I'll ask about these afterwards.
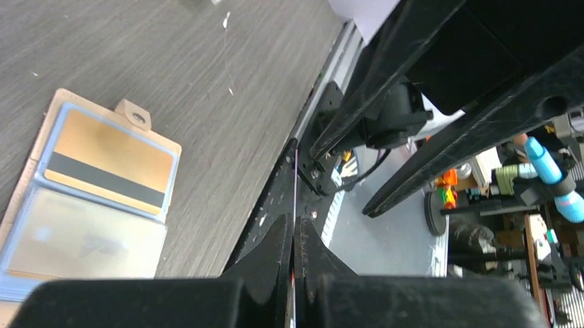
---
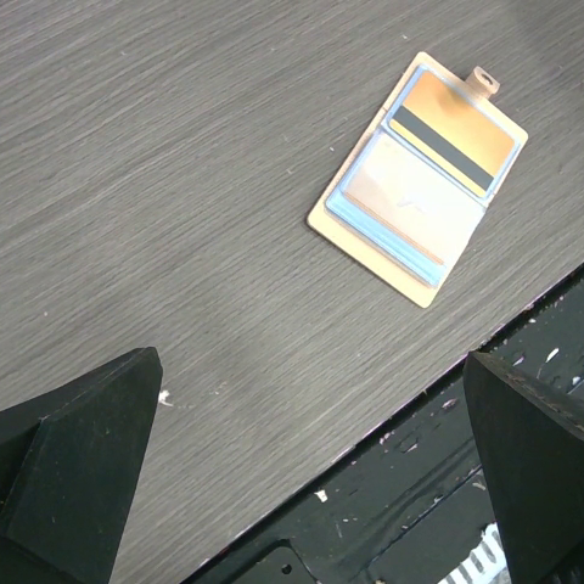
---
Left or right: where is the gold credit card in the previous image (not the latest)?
Left
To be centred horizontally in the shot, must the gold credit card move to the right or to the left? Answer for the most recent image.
Left
